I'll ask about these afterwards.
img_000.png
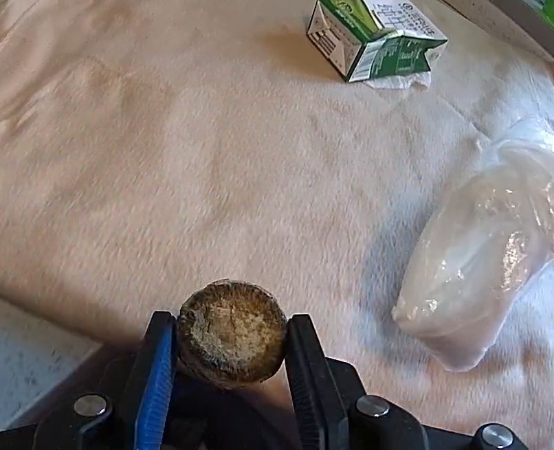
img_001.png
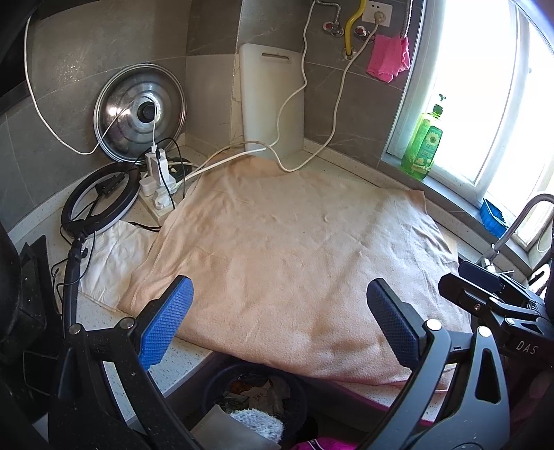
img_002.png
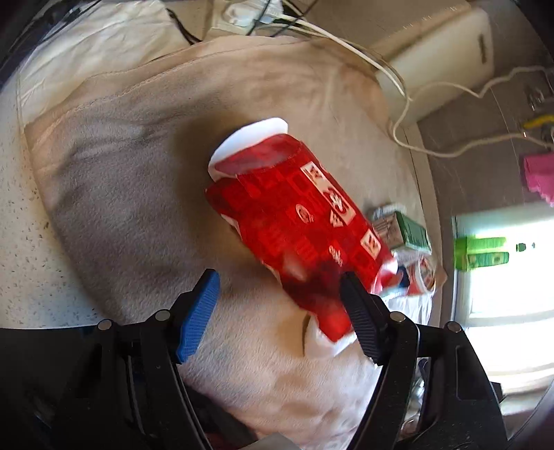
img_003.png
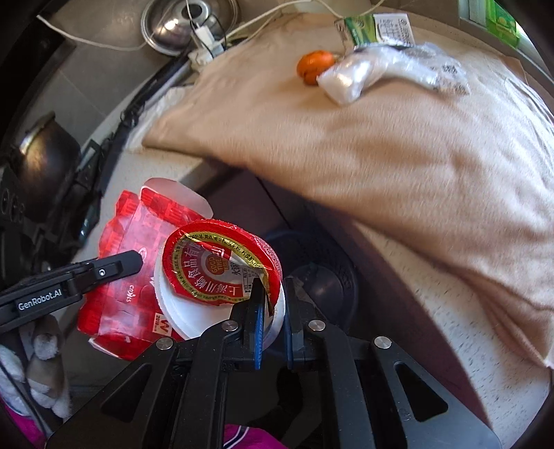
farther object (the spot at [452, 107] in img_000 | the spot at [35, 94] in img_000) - The spot at [452, 107] in img_000.
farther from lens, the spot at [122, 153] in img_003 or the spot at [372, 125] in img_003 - The spot at [122, 153] in img_003.
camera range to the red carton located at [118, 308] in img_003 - 129 mm.
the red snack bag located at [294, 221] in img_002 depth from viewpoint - 131 mm.
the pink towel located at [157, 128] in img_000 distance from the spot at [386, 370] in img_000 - 178 mm.
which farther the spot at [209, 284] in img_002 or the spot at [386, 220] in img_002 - The spot at [386, 220] in img_002.
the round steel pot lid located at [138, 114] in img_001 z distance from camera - 427 mm.
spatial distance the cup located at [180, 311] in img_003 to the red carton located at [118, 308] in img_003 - 73 mm.
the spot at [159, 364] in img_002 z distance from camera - 50 mm.
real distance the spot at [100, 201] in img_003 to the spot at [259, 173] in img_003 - 325 mm.
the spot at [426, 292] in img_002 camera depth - 270 mm.
